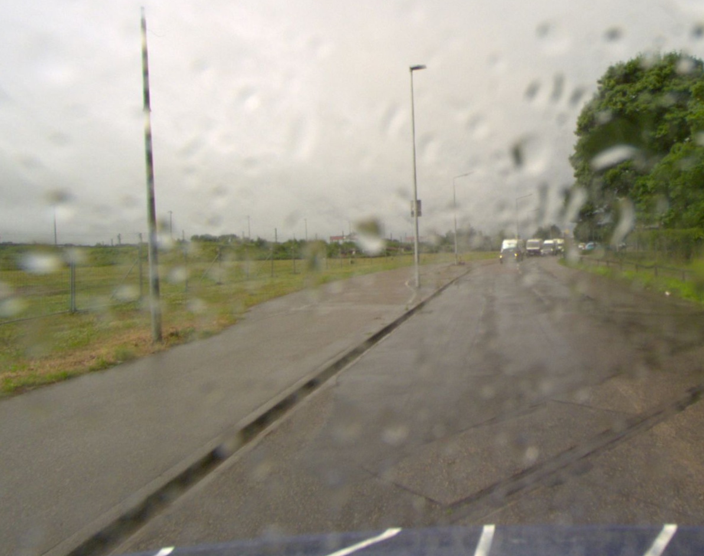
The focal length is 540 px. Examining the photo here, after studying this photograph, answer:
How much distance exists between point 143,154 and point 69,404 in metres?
4.17

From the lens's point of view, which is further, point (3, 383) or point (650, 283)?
point (650, 283)

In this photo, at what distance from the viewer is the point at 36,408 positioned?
7084mm

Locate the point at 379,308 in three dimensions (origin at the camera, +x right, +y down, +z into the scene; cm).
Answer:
(94, 83, 1525)

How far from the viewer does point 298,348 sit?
31.4ft

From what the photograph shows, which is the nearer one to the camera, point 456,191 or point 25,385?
point 25,385

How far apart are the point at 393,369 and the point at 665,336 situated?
486 centimetres

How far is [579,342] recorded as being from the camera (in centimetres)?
846

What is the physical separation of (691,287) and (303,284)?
1615cm

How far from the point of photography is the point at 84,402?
7044 millimetres

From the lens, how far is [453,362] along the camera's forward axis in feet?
25.0

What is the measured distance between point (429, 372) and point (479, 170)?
147 ft

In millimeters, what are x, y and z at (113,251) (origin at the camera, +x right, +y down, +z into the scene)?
(-6910, -855, 19063)

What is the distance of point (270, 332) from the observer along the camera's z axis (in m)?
11.7

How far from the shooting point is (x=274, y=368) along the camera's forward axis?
26.3 feet

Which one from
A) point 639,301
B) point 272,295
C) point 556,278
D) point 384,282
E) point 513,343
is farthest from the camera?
point 384,282

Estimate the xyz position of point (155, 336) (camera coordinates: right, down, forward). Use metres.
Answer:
(-3.58, 1.13, 11.93)

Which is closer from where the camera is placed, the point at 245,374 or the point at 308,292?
the point at 245,374

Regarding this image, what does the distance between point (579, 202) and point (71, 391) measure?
124 ft

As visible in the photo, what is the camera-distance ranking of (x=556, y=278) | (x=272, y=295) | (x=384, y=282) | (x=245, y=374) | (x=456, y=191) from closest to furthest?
(x=245, y=374), (x=272, y=295), (x=556, y=278), (x=384, y=282), (x=456, y=191)

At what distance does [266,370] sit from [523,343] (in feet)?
13.7

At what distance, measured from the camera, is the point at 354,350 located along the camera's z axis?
8.96 m

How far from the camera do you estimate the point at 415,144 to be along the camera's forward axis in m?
20.8
